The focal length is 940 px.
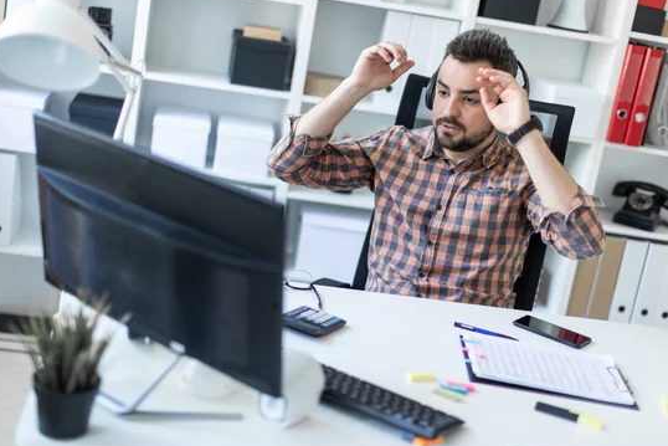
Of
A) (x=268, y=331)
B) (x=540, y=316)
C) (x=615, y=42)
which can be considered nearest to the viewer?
(x=268, y=331)

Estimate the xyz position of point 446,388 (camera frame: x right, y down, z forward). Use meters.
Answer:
(0.19, 0.28, 1.60)

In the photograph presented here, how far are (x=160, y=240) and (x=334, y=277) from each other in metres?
1.98

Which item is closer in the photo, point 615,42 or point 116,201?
point 116,201

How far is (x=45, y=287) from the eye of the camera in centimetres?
346

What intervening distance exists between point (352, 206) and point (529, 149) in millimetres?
1363

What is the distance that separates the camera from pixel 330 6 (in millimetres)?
3289

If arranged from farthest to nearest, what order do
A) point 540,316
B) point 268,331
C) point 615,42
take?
point 615,42 > point 540,316 > point 268,331

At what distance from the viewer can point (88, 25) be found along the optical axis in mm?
1430

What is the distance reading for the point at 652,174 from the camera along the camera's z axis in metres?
3.56

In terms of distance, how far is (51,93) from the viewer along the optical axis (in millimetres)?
3212

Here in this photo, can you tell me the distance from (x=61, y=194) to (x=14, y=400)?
65.8 inches

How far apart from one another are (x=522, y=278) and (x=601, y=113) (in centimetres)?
102

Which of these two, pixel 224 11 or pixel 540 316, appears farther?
pixel 224 11

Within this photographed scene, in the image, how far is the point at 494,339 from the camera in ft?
6.11

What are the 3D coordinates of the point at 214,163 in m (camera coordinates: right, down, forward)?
(-0.40, -0.20, 3.13)

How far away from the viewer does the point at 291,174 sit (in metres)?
2.27

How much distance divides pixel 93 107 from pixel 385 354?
1.69m

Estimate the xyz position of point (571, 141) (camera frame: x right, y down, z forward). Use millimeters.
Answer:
(810, -279, 3216)

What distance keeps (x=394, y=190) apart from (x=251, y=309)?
44.8 inches

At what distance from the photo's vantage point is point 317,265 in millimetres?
3181

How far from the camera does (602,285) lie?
331 centimetres

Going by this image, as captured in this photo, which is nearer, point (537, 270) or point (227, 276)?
point (227, 276)
